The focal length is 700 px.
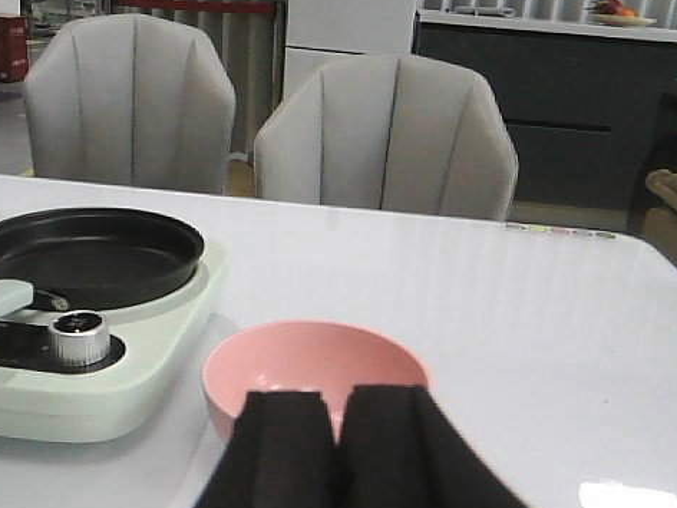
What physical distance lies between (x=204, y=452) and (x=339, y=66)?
104.6cm

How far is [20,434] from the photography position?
38.4 centimetres

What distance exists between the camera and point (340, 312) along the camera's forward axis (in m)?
0.625

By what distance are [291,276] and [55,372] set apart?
33.0 cm

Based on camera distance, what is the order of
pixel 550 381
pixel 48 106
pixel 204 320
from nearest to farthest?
pixel 204 320 < pixel 550 381 < pixel 48 106

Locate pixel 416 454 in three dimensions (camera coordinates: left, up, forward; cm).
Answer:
(-1.1, -2.7, 9.6)

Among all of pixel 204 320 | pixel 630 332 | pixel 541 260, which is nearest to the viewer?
pixel 204 320

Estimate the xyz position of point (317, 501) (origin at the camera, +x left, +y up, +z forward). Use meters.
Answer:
(0.003, -0.030, 0.085)

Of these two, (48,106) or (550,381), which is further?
(48,106)

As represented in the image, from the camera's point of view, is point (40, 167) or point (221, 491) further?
point (40, 167)

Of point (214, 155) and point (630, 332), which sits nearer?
point (630, 332)

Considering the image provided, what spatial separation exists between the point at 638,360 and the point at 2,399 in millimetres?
478

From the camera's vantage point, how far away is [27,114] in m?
1.629

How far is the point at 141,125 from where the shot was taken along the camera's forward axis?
1771mm

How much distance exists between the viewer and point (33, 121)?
1.629m

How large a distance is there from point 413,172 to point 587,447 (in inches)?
36.23

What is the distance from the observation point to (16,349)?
40.0 centimetres

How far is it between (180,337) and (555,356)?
0.314m

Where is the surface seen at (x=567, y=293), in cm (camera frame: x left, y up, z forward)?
(-22.7, -3.9, 71.1)

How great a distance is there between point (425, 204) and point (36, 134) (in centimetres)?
93.8

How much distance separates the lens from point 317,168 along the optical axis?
1.342m

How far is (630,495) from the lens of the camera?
42.6 cm

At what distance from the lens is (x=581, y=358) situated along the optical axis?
0.585m
